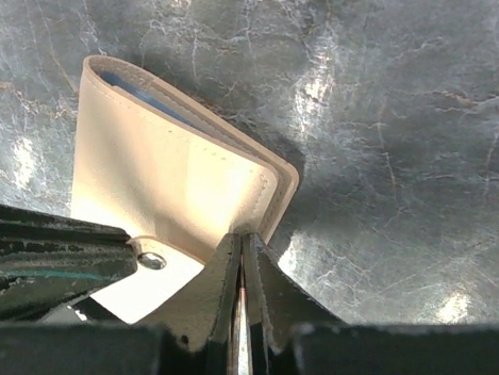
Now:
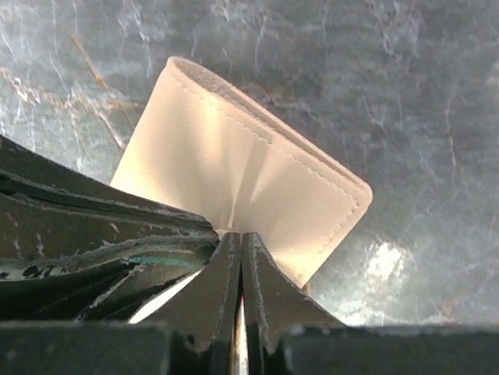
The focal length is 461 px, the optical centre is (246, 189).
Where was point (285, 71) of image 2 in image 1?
[222, 83]
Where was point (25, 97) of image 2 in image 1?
[27, 108]
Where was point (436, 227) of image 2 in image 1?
[384, 244]
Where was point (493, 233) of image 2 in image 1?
[442, 255]
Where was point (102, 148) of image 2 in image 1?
hidden
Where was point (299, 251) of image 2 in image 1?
hidden
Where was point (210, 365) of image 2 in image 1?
on the gripper
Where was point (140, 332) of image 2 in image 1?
on the gripper
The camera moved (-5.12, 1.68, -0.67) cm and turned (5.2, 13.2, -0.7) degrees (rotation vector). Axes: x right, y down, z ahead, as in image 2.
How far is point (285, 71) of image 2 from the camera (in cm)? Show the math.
Same point in image 1: (222, 83)
Lens distortion: small
Corrected for the turn = (222, 83) rotated by (-5.2, -13.2, 0.7) degrees = (115, 122)
Disparity in x = 115 - 285 = -170 px
Pixels from centre = 115 - 246 = -131 px
Depth = (focal length × move right - pixels from centre × move ahead) / disparity = (461 × (-5.12) - (-131) × (-0.67)) / (-170) = (-2360.32 - 87.77) / (-170) = -2448.09 / (-170) = 14.4 cm
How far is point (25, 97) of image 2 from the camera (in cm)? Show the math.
Same point in image 1: (27, 108)
Lens distortion: small
Corrected for the turn = (27, 108) rotated by (-5.2, -13.2, 0.7) degrees = (-117, 138)
Disparity in x = -117 - 25 = -142 px
Pixels from centre = -117 - 246 = -363 px
Depth = (focal length × move right - pixels from centre × move ahead) / disparity = (461 × (-5.12) - (-363) × (-0.67)) / (-142) = (-2360.32 - 243.21) / (-142) = -2603.53 / (-142) = 18.3 cm
